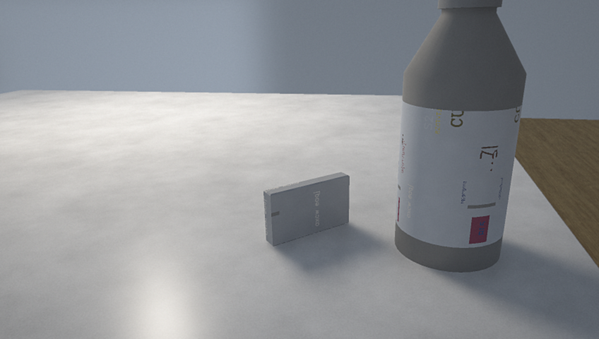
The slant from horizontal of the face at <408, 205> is 90 degrees.
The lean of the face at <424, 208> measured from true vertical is 0 degrees.
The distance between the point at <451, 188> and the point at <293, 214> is 9.5 centimeters.
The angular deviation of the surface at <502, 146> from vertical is 0 degrees.
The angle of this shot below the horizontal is 19 degrees.
